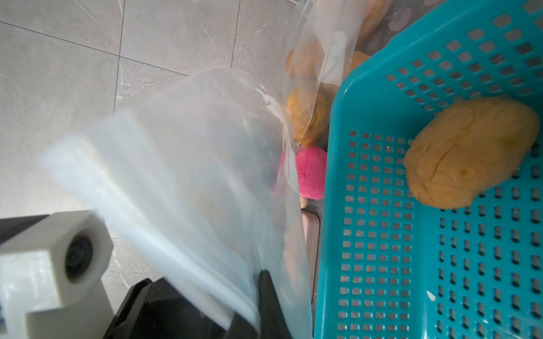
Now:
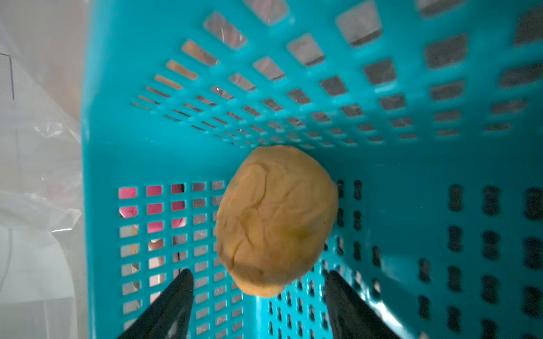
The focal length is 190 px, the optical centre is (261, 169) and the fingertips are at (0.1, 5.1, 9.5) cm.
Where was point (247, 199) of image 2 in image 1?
[456, 125]
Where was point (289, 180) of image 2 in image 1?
[498, 107]
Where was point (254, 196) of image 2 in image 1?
[464, 122]
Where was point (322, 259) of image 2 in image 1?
[511, 186]
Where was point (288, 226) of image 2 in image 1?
[497, 134]
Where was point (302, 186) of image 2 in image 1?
[510, 109]
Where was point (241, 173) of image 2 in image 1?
[442, 117]
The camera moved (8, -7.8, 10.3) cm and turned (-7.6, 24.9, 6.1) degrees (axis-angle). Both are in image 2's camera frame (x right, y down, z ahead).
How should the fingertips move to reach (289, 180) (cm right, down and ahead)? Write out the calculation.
In image 1: (498, 107)
Lens distortion: small, but non-square pixels can throw off triangulation
Estimated depth ≈ 8.8 cm
Right of the camera = (x - centre x) × depth / focal length = (289 - 261) × 8.8 / 190 = 1.3 cm
Down from the camera = (y - centre y) × depth / focal length = (180 - 169) × 8.8 / 190 = 0.5 cm
Offset = (right, down, depth) - fingertips = (1.3, 0.5, 8.8) - (0.1, 5.1, 9.5) = (1.2, -4.6, -0.7) cm
Is that point where the fingertips would close? no
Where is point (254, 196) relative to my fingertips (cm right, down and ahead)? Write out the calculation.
In image 1: (464, 122)
Lens distortion: small, but non-square pixels can throw off triangulation
Estimated depth ≈ 9.1 cm
Right of the camera = (x - centre x) × depth / focal length = (254 - 261) × 9.1 / 190 = -0.3 cm
Down from the camera = (y - centre y) × depth / focal length = (196 - 169) × 9.1 / 190 = 1.3 cm
Offset = (right, down, depth) - fingertips = (-0.3, 1.3, 9.1) - (0.1, 5.1, 9.5) = (-0.4, -3.8, -0.4) cm
Is that point where the fingertips would close? no
